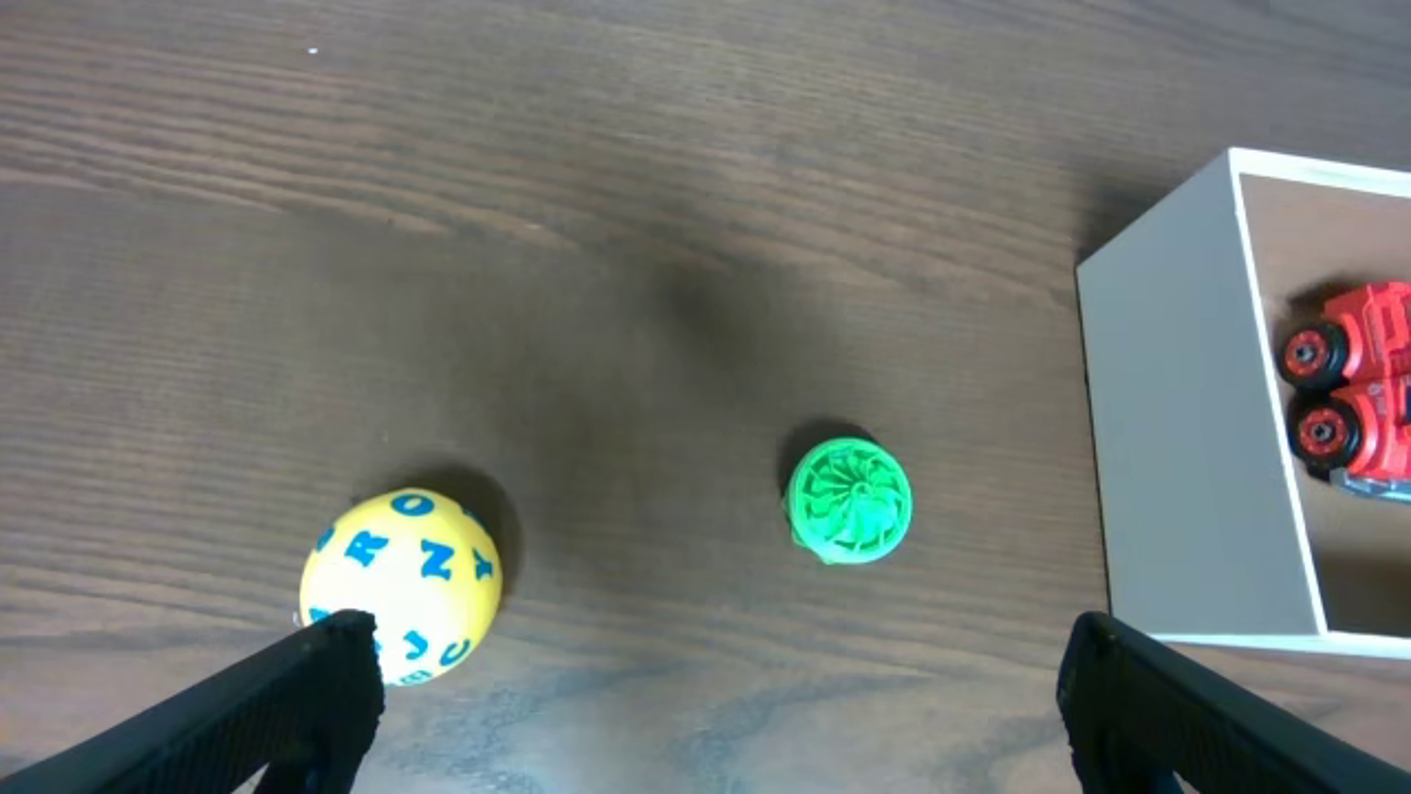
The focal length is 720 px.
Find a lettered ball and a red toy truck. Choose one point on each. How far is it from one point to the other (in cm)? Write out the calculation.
Lettered ball: at (404, 561), depth ≈ 23.2 cm
Red toy truck: at (1345, 349), depth ≈ 34.3 cm
Offset in the image plane ≈ 41.4 cm
Depth offset = 34.3 - 23.2 = 11.1 cm
Distance = sqrt(offset in the image plane^2 + depth offset^2) = sqrt(41.4^2 + 11.1^2) = 42.9 cm
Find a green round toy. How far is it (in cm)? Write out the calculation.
Pixel: (849, 488)
Opposite edges: (785, 500), (911, 500)
Size in pixels = 911 - 785 = 126 px
Physical size ≈ 5.2 cm
Depth = focal length * physical size / size in pixels = 720 * 5.2 / 126 = 29.7 cm
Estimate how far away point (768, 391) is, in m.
0.334
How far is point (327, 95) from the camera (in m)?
0.352
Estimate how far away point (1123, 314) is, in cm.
33.4
